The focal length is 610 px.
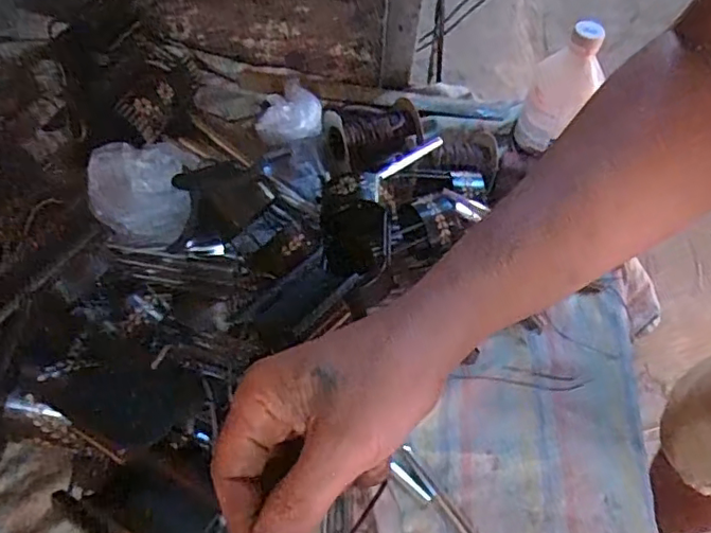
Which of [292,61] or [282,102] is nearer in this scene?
[282,102]

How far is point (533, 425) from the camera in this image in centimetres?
53.2

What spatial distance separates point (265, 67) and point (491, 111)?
0.885 ft

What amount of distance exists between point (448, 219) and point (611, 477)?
0.260 m

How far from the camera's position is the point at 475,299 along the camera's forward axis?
0.280 metres

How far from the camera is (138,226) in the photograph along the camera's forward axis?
0.571m

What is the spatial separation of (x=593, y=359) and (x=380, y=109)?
0.350m

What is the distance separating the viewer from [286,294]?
560 mm

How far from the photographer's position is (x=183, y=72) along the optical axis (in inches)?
26.15

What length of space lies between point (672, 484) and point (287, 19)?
73.1cm

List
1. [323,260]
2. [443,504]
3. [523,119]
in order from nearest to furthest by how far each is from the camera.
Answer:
1. [443,504]
2. [323,260]
3. [523,119]

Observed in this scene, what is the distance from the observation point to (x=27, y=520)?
0.447m

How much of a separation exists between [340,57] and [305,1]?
0.073 metres

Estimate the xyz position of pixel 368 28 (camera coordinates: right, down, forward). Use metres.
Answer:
(0.014, -0.261, 0.664)

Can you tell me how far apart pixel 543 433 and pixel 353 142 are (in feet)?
1.114

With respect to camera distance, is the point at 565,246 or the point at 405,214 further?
the point at 405,214

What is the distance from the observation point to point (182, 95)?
64.9 cm

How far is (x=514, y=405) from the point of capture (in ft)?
1.769

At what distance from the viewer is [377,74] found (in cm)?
70.4

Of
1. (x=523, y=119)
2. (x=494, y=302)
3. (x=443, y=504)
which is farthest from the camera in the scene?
(x=523, y=119)

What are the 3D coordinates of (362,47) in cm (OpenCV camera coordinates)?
(0.8, -24.7, 68.4)

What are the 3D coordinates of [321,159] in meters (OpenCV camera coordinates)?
(-0.035, -0.112, 0.635)

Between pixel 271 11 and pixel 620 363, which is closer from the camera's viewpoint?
pixel 620 363
